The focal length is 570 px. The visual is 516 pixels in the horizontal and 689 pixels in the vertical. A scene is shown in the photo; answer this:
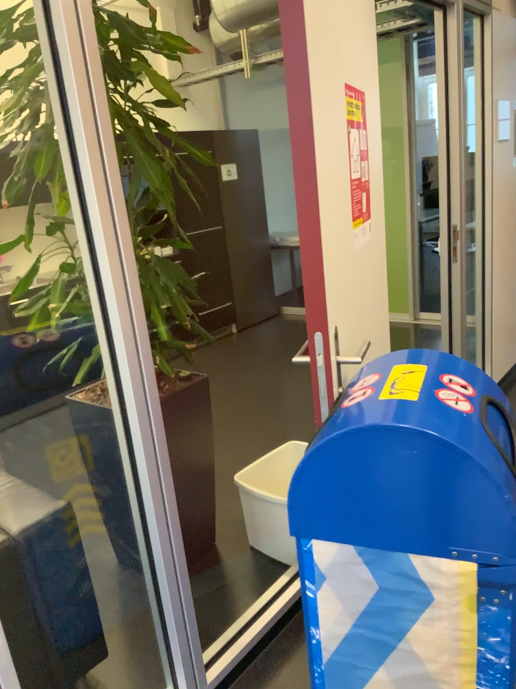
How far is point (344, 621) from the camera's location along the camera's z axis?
104cm

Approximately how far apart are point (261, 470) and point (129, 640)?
0.78 m

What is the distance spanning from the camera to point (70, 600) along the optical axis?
5.44 ft

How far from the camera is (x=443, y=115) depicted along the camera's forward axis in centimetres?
270

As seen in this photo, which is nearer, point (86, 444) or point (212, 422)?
point (86, 444)

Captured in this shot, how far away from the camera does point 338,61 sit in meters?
1.50

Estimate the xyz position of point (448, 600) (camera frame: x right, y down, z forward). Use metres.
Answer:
(0.31, 0.43, 0.94)

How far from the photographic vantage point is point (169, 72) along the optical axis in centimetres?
185

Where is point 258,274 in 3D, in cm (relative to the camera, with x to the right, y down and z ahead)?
(0, -22, 204)

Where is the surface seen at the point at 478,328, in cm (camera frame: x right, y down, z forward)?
(130, -5, 336)

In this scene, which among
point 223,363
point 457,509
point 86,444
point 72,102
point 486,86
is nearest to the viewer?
point 457,509

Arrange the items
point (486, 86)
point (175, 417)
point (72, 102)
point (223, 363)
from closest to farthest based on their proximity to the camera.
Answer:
point (72, 102), point (223, 363), point (175, 417), point (486, 86)

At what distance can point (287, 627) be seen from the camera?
1964mm

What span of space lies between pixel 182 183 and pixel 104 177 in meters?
0.65

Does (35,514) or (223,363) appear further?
(223,363)

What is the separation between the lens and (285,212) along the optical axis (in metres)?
2.04

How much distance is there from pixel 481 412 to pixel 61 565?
1236 millimetres

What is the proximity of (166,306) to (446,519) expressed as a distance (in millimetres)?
1227

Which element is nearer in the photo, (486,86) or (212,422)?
(212,422)

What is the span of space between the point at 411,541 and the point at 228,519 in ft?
4.34

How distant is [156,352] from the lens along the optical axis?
2049 mm

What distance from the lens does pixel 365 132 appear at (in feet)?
5.10

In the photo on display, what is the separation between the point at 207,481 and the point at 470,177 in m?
2.17
